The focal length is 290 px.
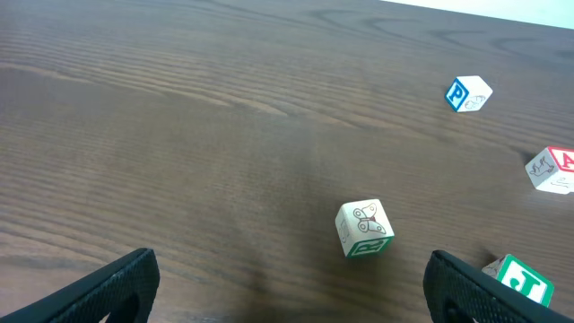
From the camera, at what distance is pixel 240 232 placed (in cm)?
22.4

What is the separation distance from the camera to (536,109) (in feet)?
1.16

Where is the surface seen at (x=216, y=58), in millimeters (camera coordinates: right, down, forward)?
(-91, -130, 366)

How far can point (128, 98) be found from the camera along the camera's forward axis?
1.012 ft

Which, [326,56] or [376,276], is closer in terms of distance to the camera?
[376,276]

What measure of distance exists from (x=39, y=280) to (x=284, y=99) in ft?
0.85

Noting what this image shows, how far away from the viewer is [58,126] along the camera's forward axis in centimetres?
27.7

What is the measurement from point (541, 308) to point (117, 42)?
45.7cm

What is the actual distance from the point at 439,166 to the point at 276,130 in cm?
16.4

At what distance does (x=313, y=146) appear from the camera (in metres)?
0.28

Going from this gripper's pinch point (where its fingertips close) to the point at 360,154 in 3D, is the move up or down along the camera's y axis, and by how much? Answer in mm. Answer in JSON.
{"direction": "up", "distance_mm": 41}

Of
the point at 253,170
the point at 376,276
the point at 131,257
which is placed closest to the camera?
the point at 131,257

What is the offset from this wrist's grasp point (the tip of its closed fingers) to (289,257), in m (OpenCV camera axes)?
(0.001, 0.036, 0.120)

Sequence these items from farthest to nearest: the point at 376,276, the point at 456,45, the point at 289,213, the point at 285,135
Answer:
the point at 456,45
the point at 285,135
the point at 289,213
the point at 376,276

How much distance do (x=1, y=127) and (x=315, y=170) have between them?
29.7 cm

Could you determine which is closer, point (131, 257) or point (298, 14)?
point (131, 257)

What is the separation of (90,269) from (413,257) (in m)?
0.23

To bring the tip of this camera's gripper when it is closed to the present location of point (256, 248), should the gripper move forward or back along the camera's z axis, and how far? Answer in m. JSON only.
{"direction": "forward", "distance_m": 0.122}

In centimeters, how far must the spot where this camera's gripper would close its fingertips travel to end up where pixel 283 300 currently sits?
11.7

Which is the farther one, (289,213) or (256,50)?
(256,50)

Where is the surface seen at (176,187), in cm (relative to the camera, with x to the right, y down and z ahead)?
(-9.5, 2.1, 24.5)

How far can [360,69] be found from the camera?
0.38 m

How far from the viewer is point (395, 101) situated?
340mm

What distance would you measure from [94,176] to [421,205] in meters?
0.28

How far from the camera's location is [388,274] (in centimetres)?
21.2

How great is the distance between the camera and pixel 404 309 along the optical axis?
0.649ft

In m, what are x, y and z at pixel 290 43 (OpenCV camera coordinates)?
(0.002, -0.165, 0.404)
